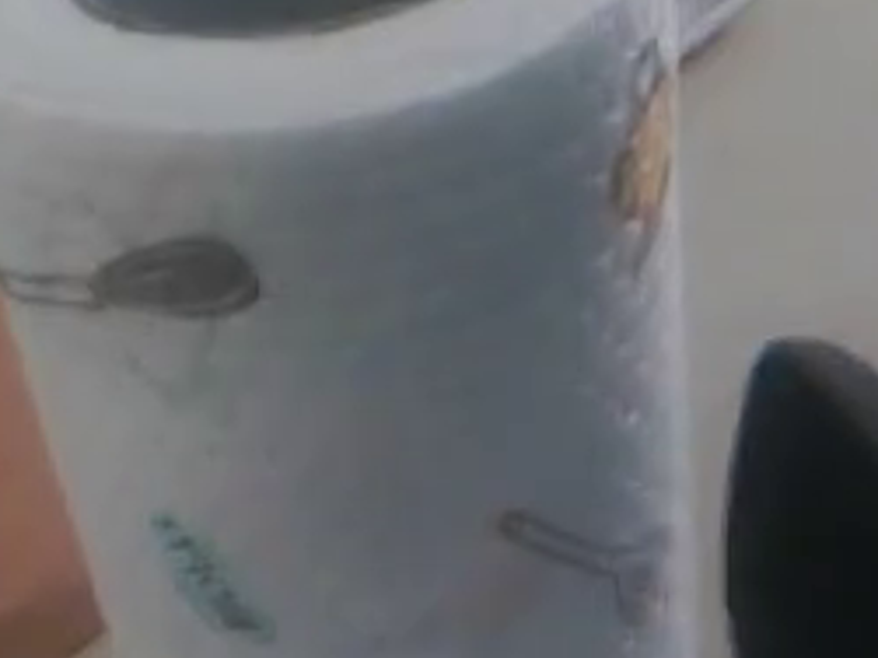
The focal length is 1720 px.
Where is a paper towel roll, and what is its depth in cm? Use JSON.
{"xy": [299, 57], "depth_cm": 16.2}
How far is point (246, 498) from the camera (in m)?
0.18
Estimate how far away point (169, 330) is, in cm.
16.6
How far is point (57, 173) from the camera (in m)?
0.16
